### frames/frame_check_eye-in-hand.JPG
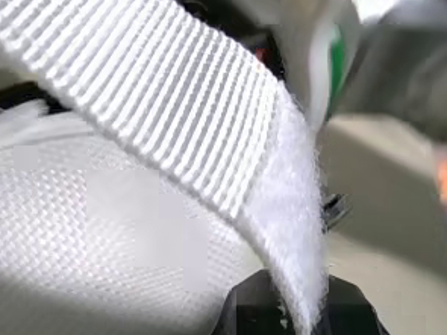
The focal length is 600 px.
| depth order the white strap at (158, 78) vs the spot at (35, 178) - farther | The spot at (35, 178) |
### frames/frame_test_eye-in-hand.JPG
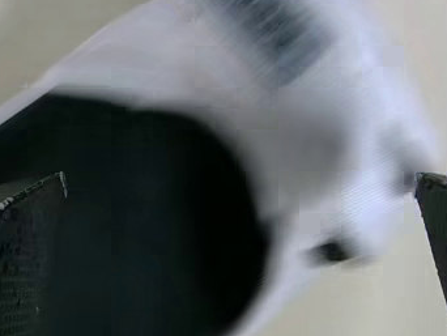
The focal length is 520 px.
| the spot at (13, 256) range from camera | 7.5 cm |
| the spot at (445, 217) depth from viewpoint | 9.5 cm |
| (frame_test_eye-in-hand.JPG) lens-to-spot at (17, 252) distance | 7.6 cm |
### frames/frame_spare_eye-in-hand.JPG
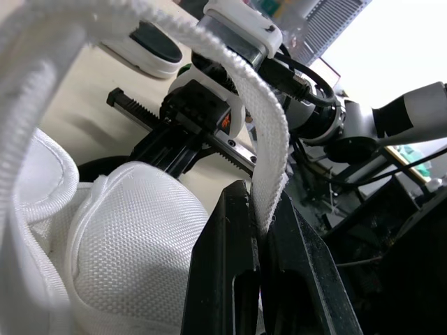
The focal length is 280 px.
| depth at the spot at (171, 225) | 11.4 cm |
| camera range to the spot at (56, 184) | 9.9 cm |
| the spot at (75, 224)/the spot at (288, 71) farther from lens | The spot at (288, 71) |
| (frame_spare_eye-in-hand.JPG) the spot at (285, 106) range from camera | 28.2 cm |
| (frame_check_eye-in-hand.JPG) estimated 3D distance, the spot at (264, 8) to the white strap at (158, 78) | 10.5 cm |
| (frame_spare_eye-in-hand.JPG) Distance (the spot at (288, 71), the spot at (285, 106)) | 12.2 cm |
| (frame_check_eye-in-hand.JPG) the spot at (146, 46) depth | 7.3 cm |
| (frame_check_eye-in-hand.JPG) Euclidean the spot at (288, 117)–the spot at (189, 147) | 1.9 cm |
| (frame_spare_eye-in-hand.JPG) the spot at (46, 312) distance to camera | 7.3 cm |
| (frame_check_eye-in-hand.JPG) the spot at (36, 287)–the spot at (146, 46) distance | 4.1 cm |
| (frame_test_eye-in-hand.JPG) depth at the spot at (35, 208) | 8.6 cm |
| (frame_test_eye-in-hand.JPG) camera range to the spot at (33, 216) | 8.5 cm |
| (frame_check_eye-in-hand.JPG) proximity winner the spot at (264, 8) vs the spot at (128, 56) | The spot at (128, 56) |
